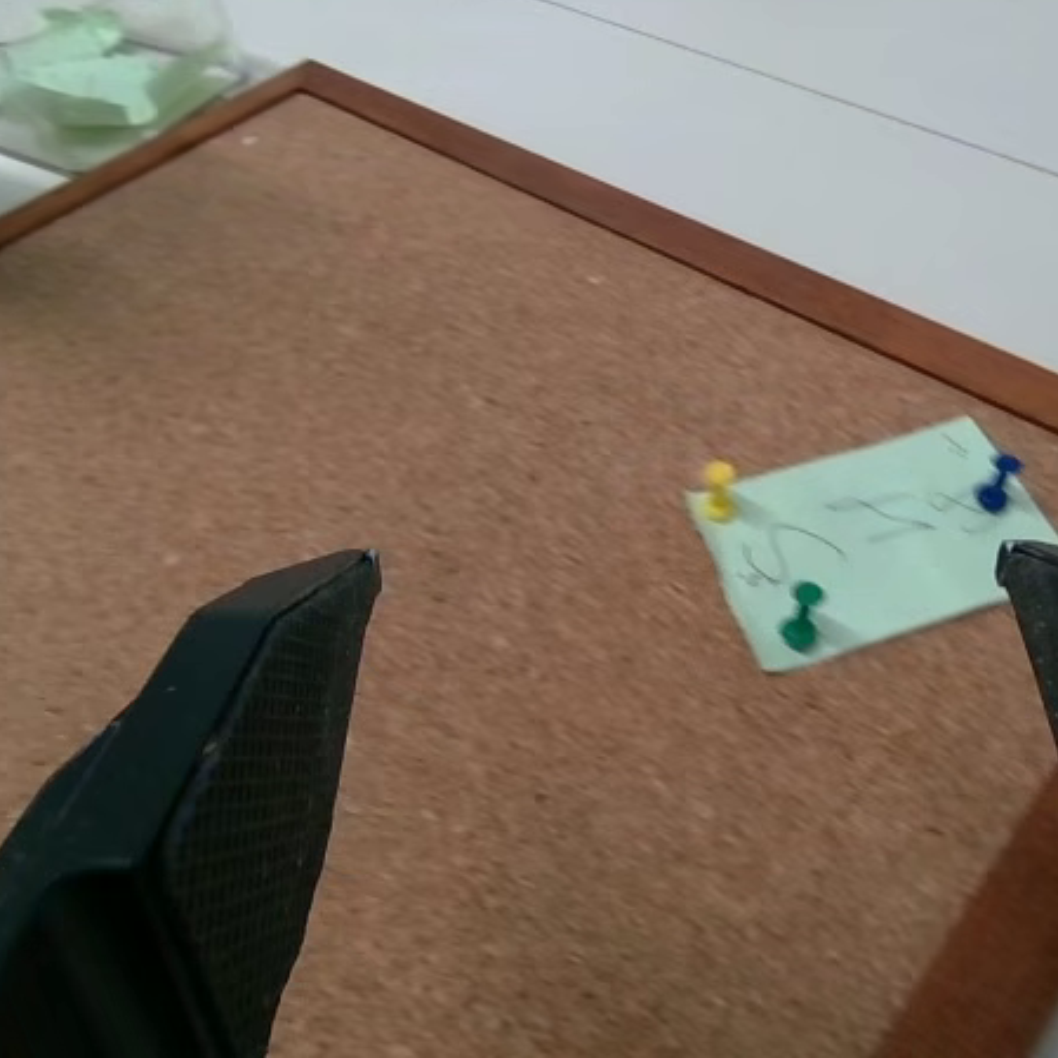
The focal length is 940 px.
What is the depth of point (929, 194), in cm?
30.2
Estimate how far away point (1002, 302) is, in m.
0.265
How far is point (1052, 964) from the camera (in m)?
0.149
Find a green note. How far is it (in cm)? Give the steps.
Position in the image: (880, 526)
Endpoints: (723, 587), (1027, 492)
Size in the image = √((1027 − 723)² + (587 − 492)²) = 318 px
True size ≈ 7.3 cm
Distance = focal length × true size / size in the image = 940 × 7.3 / 318 = 21.6 cm
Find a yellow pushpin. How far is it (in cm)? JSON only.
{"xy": [717, 474], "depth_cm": 21.2}
